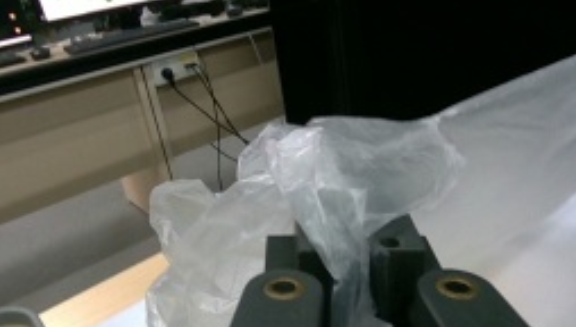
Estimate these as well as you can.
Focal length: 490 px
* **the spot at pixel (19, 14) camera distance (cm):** 171.4
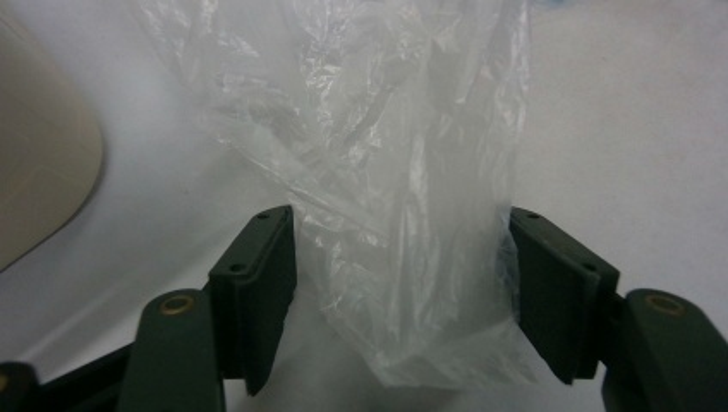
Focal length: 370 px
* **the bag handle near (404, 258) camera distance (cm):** 9.2
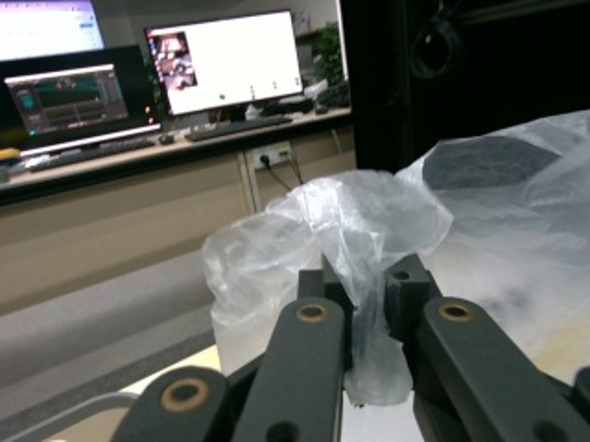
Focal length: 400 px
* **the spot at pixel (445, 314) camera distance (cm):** 7.0
